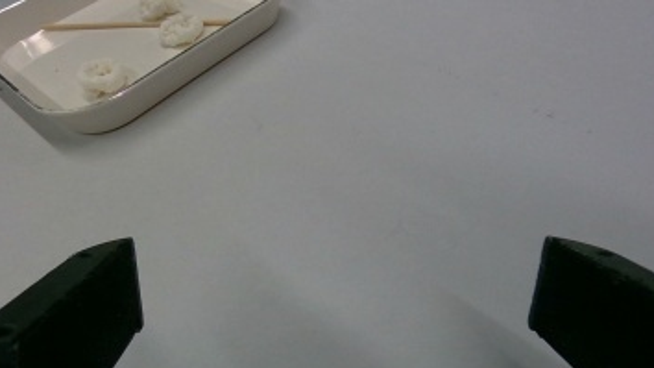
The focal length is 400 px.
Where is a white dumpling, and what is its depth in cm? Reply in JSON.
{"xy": [181, 28], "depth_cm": 21.8}
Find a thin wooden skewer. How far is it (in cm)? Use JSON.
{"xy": [72, 24], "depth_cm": 25.8}
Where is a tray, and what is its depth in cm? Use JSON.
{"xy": [32, 56], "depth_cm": 24.2}
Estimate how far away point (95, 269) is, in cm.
7.3
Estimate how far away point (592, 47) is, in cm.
17.9
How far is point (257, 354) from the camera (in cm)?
11.4
